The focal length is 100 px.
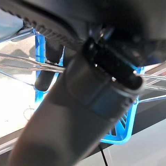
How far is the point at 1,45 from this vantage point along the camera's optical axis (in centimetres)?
42.5

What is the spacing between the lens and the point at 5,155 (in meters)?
0.517

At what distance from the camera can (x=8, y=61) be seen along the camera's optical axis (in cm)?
44.8

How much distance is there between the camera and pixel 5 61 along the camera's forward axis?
17.59 inches

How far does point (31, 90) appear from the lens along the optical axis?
48.9cm

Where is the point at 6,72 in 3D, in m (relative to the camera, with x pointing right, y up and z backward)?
(-0.315, 0.044, -0.454)

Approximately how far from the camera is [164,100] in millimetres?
481

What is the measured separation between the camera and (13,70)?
457mm

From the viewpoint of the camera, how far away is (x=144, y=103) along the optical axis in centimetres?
47.0

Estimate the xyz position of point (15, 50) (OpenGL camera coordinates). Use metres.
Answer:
(-0.267, 0.128, -0.439)

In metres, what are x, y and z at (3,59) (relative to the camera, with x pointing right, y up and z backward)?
(-0.317, 0.093, -0.442)

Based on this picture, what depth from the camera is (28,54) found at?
0.451 meters
